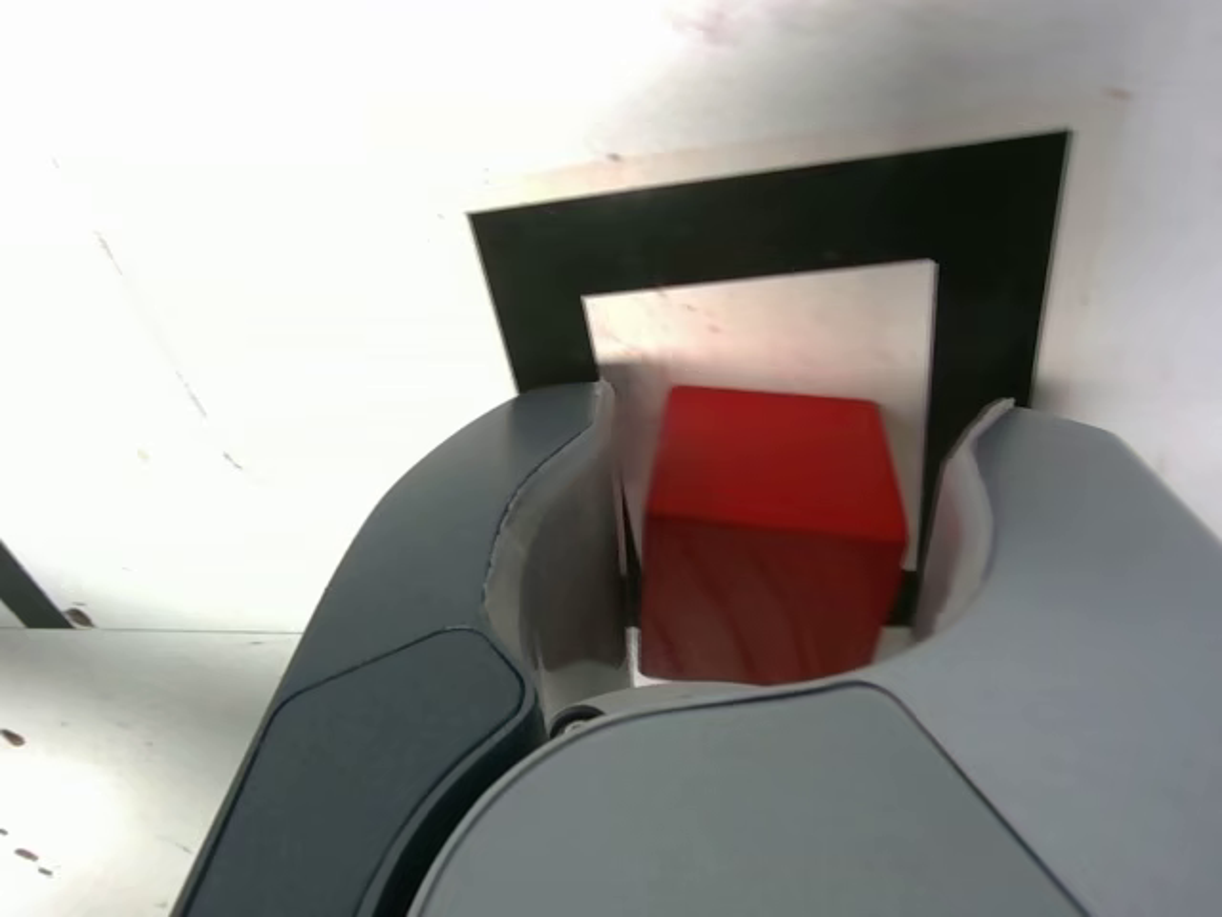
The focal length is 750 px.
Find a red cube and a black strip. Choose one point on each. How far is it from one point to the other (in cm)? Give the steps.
Red cube: pixel (774, 514), depth ≈ 11.5 cm
Black strip: pixel (969, 209), depth ≈ 11.9 cm
Gap across the image ≈ 5.9 cm
Depth gap = 11.9 - 11.5 = 0.4 cm
Total distance = sqrt(gap across the image^2 + depth gap^2) = sqrt(5.9^2 + 0.4^2) = 5.9 cm
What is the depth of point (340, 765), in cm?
6.5
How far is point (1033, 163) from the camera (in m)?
0.114
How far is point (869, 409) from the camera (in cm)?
13.8
